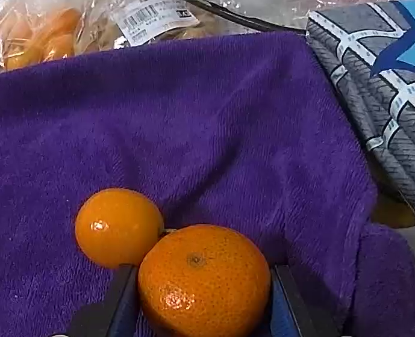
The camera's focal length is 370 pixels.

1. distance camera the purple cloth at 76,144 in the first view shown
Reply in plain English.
Roughly 200 millimetres.
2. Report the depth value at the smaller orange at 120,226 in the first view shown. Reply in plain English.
Depth: 127 millimetres.
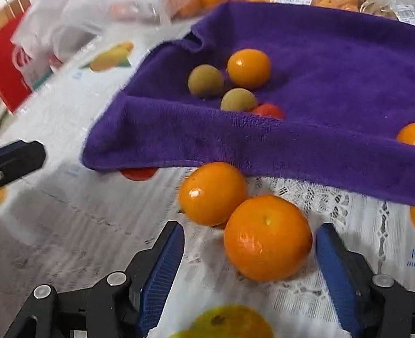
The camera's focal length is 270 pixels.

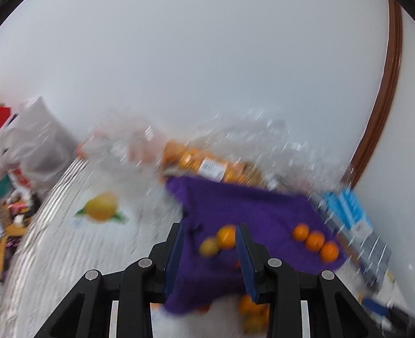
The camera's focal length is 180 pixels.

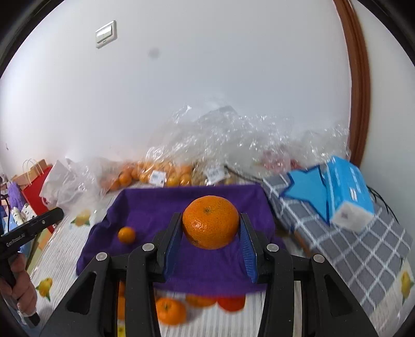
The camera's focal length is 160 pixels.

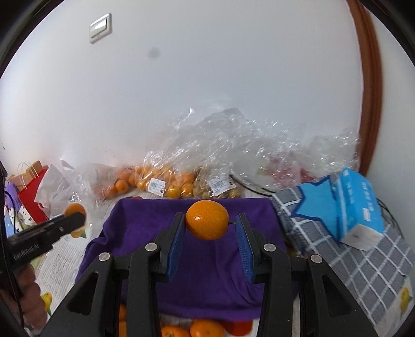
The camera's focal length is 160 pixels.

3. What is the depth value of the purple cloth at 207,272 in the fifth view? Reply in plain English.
211 millimetres.
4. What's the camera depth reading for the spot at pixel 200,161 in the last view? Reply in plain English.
Approximately 389 millimetres.
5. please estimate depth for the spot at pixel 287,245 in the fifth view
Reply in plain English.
The camera is 235 millimetres from the spot at pixel 287,245 in the fifth view.
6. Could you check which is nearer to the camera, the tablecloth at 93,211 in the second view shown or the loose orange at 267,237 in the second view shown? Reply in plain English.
Looks like the loose orange.
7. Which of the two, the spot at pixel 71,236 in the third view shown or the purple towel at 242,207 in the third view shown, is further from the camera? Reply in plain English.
That would be the purple towel at 242,207 in the third view shown.
